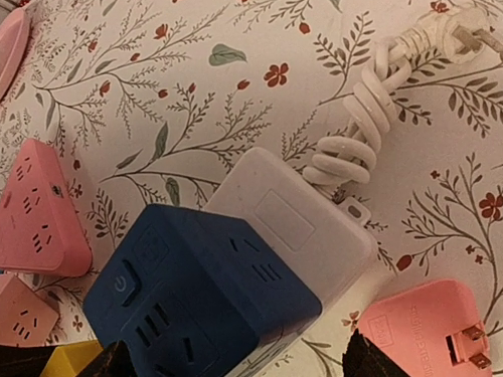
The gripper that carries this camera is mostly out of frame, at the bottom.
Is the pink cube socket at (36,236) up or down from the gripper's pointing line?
Down

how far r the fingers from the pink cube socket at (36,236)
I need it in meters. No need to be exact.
0.22 m

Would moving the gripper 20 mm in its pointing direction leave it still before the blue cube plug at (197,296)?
Nope

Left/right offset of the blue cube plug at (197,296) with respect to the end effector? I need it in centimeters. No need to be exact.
Left: 1 cm

